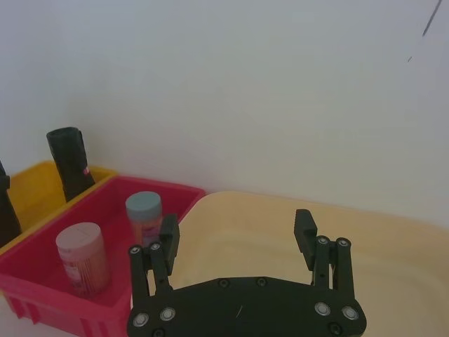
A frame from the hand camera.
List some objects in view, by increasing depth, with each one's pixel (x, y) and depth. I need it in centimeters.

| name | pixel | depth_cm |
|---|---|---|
| pink lidded jar | [81, 246] | 31.3 |
| red plastic bin | [34, 282] | 35.0 |
| beige plastic bin | [400, 265] | 37.1 |
| pink lidded jar | [144, 209] | 37.9 |
| black cylindrical object | [10, 227] | 38.6 |
| black cylindrical object | [66, 145] | 41.8 |
| yellow plastic bin | [36, 196] | 53.2 |

